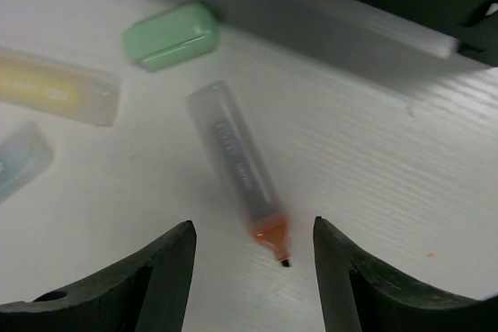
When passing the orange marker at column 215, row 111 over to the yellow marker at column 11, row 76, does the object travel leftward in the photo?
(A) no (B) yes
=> B
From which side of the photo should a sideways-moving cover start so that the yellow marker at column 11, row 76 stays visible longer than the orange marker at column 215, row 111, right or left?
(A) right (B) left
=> A
